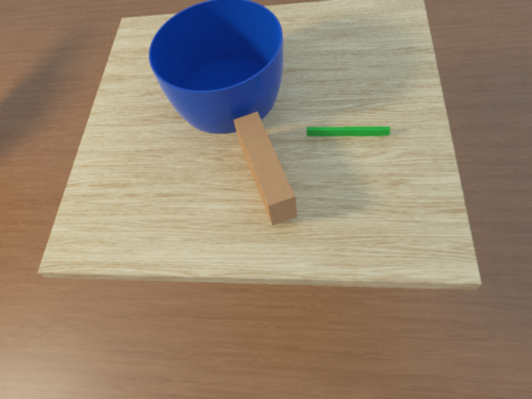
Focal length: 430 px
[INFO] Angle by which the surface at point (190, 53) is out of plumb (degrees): 11°
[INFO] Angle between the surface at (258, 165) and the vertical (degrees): 90°
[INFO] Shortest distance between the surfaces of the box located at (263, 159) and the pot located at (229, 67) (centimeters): 1.3 cm
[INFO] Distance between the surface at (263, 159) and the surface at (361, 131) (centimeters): 20.5 cm
